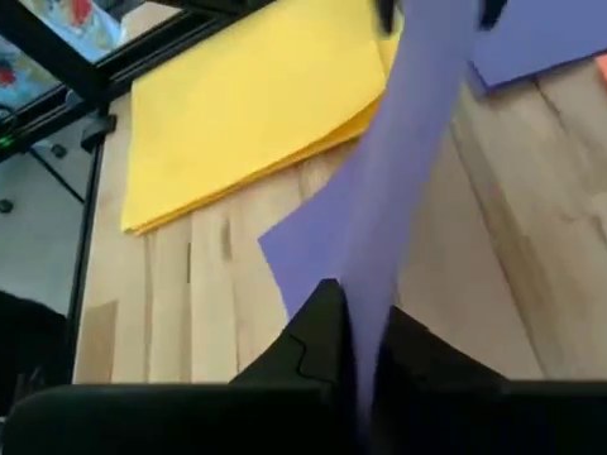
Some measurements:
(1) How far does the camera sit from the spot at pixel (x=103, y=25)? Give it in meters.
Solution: Approx. 2.073 meters.
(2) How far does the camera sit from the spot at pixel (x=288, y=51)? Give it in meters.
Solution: Approx. 0.427 meters.
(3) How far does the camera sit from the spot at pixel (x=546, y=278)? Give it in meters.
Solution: Approx. 0.247 meters.
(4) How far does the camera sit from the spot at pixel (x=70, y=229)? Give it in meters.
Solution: Approx. 1.778 meters.
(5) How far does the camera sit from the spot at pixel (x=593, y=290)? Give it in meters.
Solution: Approx. 0.234 meters.
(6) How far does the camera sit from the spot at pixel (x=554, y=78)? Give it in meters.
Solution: Approx. 0.298 meters.
